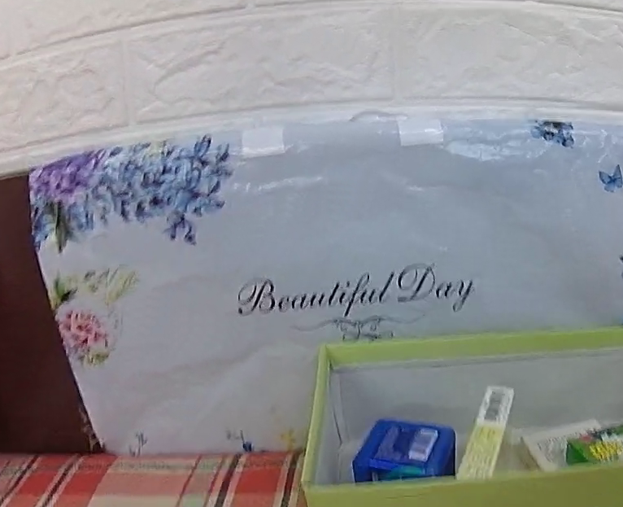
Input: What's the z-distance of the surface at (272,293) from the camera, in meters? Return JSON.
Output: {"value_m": 0.448}
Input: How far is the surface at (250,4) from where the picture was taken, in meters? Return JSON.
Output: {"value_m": 0.413}
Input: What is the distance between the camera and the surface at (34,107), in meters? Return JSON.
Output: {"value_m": 0.447}
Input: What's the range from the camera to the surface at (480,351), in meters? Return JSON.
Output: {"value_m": 0.435}
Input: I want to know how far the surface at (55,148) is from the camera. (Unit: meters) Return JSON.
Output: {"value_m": 0.455}
